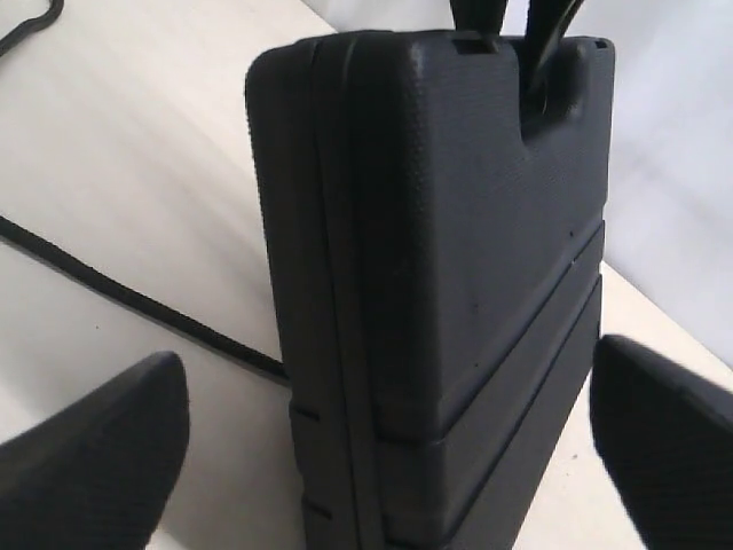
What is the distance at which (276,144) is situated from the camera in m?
0.146

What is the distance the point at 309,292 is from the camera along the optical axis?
155 millimetres

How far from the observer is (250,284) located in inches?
12.88

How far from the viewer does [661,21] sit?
1.833ft

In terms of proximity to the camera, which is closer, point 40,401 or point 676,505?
point 676,505

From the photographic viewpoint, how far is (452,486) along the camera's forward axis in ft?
0.540

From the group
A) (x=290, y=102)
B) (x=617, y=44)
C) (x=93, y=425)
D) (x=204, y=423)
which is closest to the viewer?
(x=93, y=425)

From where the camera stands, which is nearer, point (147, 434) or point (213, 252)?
point (147, 434)

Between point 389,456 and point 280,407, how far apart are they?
0.132 metres

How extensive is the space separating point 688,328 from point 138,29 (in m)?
0.650

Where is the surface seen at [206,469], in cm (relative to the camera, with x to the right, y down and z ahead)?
(-6.7, 9.1, 23.9)

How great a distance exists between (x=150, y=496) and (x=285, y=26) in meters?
0.610

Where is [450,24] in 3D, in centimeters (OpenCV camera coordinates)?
(9.6, -25.8, 64.1)

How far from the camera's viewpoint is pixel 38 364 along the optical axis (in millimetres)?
231

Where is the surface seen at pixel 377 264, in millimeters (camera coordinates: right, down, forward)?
(3, 3, 142)

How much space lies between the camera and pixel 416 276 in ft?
0.459

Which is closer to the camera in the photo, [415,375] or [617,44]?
[415,375]

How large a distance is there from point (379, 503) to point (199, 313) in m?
0.161

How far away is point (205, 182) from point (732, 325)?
597 mm

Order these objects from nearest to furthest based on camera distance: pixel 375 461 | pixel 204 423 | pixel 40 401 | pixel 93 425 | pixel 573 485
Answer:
pixel 93 425
pixel 375 461
pixel 40 401
pixel 204 423
pixel 573 485

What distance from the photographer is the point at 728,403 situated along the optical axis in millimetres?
86

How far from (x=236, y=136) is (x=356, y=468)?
1.029 feet

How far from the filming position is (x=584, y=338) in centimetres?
31.7
